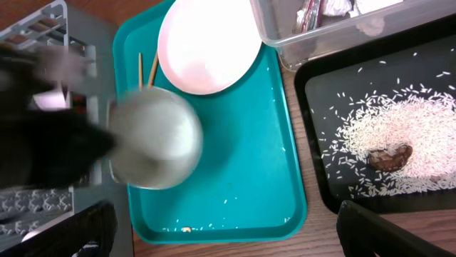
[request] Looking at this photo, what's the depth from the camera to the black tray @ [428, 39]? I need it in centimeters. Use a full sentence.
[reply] In camera coordinates, the black tray has a depth of 26.1 centimetres.
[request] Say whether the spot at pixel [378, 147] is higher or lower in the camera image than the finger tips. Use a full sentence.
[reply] The spot at pixel [378, 147] is higher in the camera image.
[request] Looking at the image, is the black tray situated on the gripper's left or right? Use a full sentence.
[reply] Measured against the claw, the black tray lies right.
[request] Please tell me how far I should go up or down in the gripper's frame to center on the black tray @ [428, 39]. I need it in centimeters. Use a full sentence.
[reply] For the arm to point straight at the black tray @ [428, 39], its up/down shift in the end effector's frame is 5.4 centimetres up.
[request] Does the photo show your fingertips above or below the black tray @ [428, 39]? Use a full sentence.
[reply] In the photo, the fingertips are below the black tray @ [428, 39].
